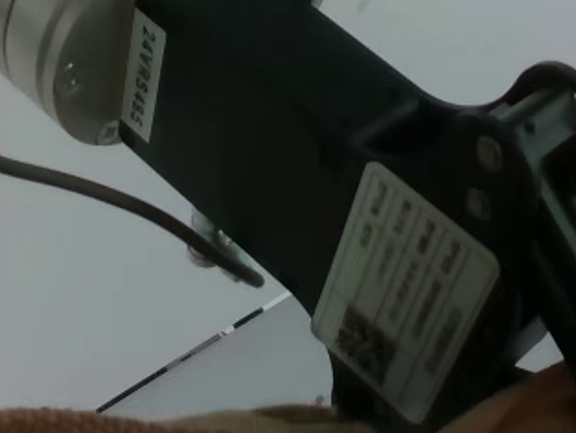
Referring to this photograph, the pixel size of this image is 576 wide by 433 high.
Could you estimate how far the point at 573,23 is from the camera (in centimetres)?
80.5

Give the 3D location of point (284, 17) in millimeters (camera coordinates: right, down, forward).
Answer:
(-1, -42, 233)

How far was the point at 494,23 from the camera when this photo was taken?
78.3 centimetres

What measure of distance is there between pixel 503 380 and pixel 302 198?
55 mm

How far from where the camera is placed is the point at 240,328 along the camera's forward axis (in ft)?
2.64

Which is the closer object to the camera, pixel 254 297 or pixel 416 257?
pixel 416 257

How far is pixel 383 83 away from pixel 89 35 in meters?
0.06

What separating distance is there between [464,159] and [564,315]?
0.03 m

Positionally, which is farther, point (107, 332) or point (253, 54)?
point (107, 332)

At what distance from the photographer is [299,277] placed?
0.24 metres

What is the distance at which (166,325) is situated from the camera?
78.6 centimetres

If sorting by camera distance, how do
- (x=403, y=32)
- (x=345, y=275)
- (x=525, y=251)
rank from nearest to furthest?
1. (x=525, y=251)
2. (x=345, y=275)
3. (x=403, y=32)

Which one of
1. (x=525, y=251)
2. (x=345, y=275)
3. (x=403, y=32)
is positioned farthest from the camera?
(x=403, y=32)

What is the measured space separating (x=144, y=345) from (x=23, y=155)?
166mm

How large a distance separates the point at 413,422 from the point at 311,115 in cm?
7.1

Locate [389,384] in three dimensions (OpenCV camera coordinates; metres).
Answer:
(0.022, 0.036, 0.240)

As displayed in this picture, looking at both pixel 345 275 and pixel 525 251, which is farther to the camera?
pixel 345 275

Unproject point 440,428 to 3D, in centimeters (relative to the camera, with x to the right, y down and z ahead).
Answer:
(3.2, 4.5, 23.3)

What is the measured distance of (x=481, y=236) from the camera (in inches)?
8.04

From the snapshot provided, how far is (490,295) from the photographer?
0.21 m

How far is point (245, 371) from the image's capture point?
2.524ft

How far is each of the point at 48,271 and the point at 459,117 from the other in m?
0.57

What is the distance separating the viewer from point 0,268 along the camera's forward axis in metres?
0.73
